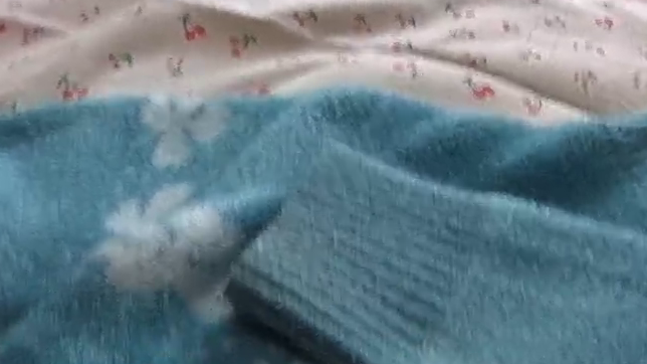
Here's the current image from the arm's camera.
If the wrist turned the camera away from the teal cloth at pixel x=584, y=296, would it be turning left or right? left
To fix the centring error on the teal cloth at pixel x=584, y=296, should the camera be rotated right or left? right
